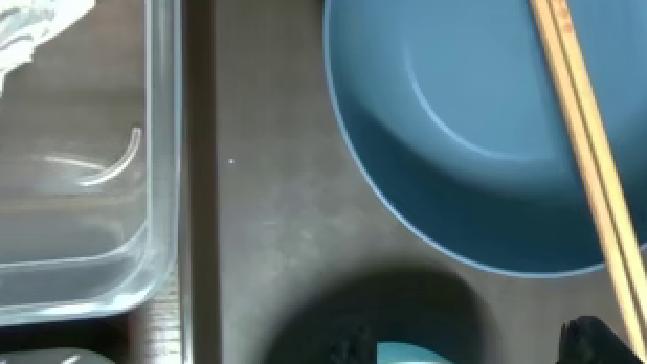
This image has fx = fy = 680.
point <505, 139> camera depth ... 0.315 m.
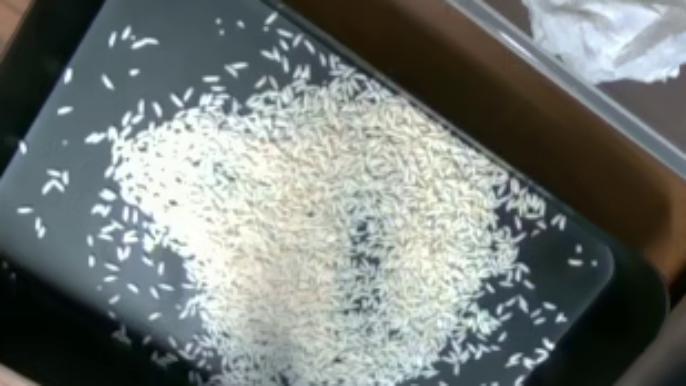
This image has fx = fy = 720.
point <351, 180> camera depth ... 0.312 m.
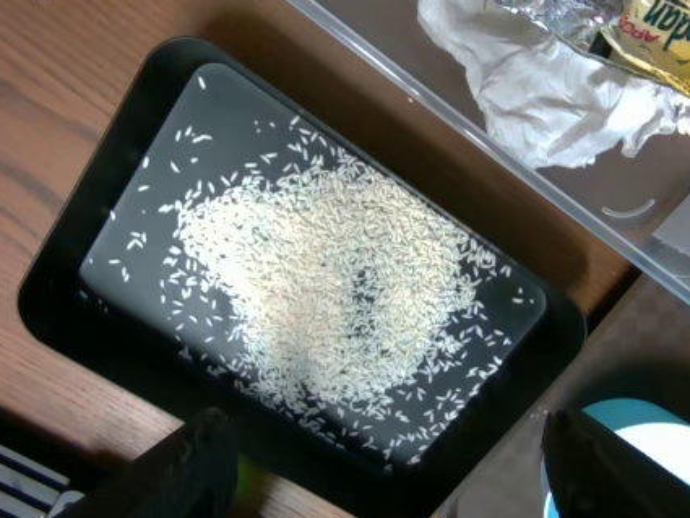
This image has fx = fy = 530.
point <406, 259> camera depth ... 0.313 m.
